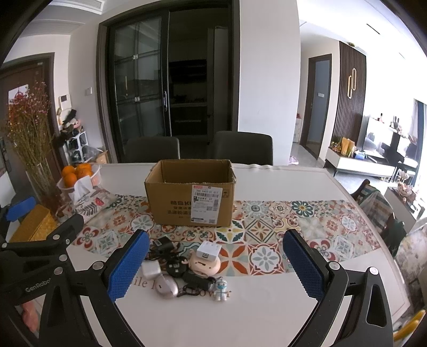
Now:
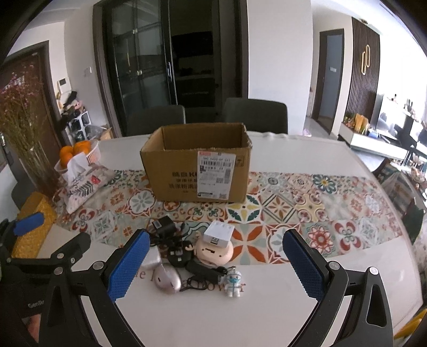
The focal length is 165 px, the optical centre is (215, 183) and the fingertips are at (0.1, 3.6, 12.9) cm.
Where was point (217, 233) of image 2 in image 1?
[207, 250]
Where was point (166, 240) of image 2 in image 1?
[165, 255]
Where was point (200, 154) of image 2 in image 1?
[194, 187]
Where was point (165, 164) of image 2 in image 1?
[165, 194]
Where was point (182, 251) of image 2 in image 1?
[179, 264]
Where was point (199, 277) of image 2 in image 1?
[193, 285]
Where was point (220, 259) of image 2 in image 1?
[210, 270]
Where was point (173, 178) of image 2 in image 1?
[171, 205]
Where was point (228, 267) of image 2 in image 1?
[216, 278]
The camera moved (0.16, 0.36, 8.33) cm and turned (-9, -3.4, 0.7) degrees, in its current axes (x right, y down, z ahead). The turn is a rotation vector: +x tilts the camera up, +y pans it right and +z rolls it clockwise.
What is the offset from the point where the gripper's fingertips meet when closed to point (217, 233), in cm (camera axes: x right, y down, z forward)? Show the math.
In image 1: (207, 250)
Lens distortion: too large to triangulate
Depth ≈ 29.1 cm
Right of the camera ≈ 0.3 cm
Down from the camera ≈ 9.0 cm
Offset = (right, down, depth) - fingertips = (0.3, 9.0, 29.1) - (0.1, 3.6, 12.9) = (0.2, 5.4, 16.2) cm
Between the fingers? no
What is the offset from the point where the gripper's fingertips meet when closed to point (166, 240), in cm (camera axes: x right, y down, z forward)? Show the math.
In image 1: (165, 255)
Lens distortion: too large to triangulate
Depth ≈ 29.4 cm
Right of the camera ≈ -9.4 cm
Down from the camera ≈ 11.0 cm
Offset = (right, down, depth) - fingertips = (-9.4, 11.0, 29.4) - (0.1, 3.6, 12.9) = (-9.5, 7.4, 16.5) cm
Between the fingers? no
